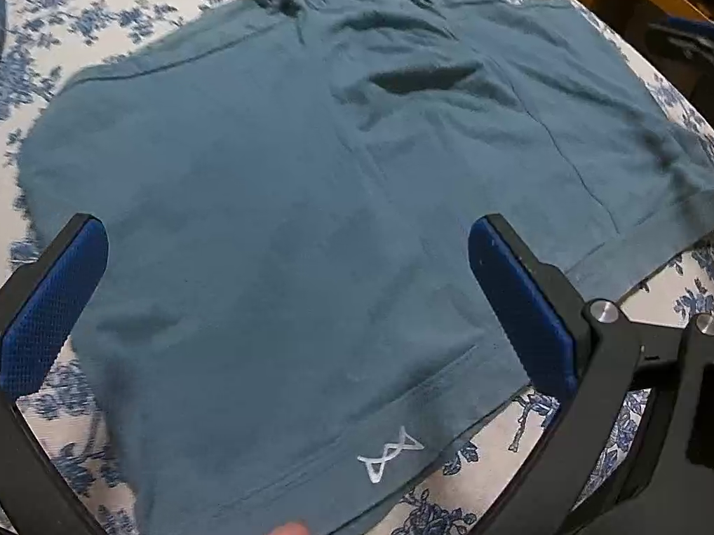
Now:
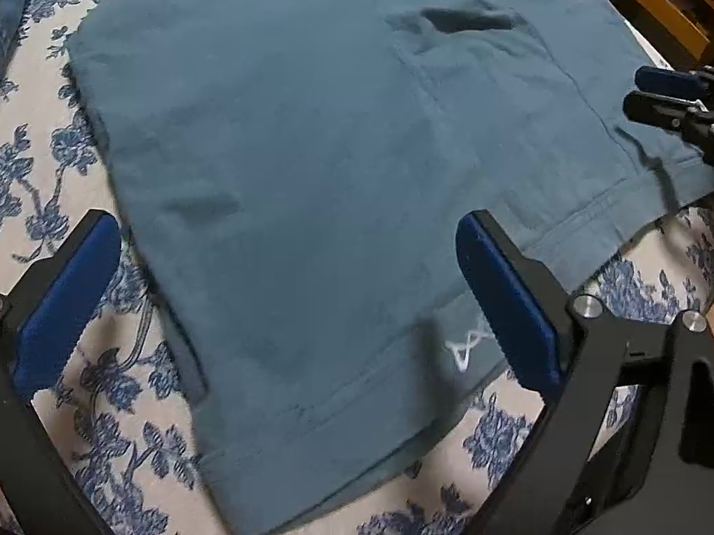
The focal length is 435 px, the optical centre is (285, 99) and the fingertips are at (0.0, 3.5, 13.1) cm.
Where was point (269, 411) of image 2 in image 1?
[203, 502]
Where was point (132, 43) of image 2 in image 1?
[78, 149]
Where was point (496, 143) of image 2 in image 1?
[447, 224]
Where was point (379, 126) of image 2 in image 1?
[320, 219]
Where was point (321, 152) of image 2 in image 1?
[261, 251]
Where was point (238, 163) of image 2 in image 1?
[179, 269]
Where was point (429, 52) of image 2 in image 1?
[377, 124]
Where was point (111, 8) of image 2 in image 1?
[59, 109]
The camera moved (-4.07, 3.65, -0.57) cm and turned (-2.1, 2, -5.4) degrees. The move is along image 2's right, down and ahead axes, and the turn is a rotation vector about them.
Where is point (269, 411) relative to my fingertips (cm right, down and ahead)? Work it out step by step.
In image 1: (203, 502)
Lens distortion: too large to triangulate
Depth by eye ≈ 10.2 cm
Right of the camera ≈ -0.5 cm
Down from the camera ≈ 9.0 cm
Offset = (right, down, depth) - fingertips = (-0.5, 9.0, 10.2) - (0.0, 3.5, 13.1) = (-0.5, 5.5, -2.9) cm
Between the fingers? no
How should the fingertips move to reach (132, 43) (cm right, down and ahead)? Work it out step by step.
In image 1: (78, 149)
Lens distortion: too large to triangulate
Depth by eye ≈ 20.3 cm
Right of the camera ≈ -7.5 cm
Down from the camera ≈ -2.8 cm
Offset = (right, down, depth) - fingertips = (-7.5, -2.8, 20.3) - (0.0, 3.5, 13.1) = (-7.5, -6.3, 7.2) cm
Between the fingers? no
